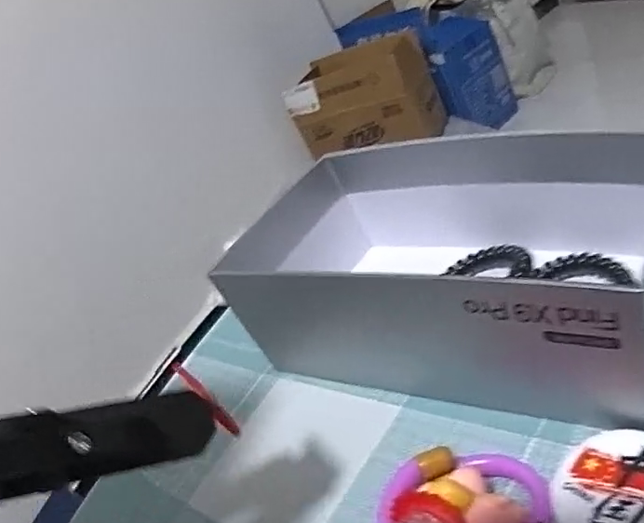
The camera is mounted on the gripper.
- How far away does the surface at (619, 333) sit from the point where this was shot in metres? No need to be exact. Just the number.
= 0.14
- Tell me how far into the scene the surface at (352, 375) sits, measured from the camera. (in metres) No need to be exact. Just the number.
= 0.24
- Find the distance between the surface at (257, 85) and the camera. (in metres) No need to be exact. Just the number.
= 1.21
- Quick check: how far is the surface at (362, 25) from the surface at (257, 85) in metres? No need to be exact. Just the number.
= 0.31
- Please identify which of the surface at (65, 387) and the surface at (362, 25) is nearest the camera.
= surface at (65, 387)
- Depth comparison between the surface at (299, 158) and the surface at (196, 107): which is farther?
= surface at (299, 158)
